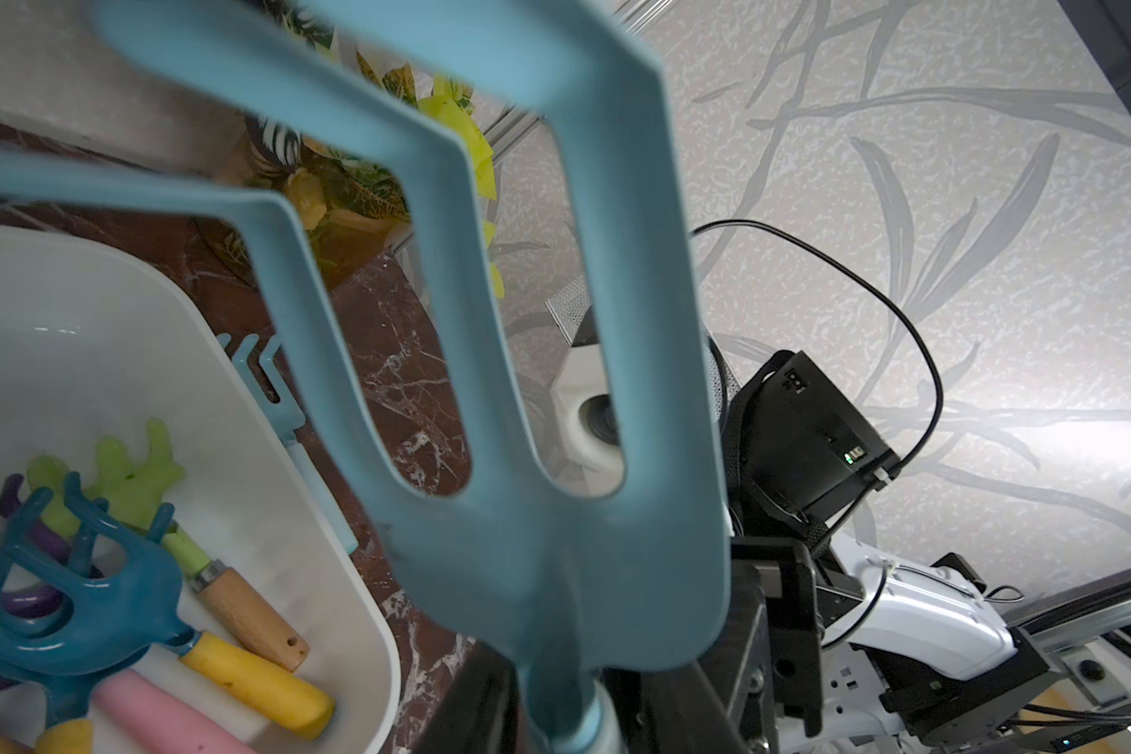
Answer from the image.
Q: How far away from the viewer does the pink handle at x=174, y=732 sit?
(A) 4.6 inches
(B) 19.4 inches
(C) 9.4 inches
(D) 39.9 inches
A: (C) 9.4 inches
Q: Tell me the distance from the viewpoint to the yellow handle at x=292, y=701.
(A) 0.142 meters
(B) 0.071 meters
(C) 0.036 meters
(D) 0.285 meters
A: (D) 0.285 meters
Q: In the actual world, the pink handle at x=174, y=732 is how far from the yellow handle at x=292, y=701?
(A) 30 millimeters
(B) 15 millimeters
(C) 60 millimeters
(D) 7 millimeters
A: (C) 60 millimeters
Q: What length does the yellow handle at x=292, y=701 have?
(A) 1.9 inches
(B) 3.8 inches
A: (B) 3.8 inches
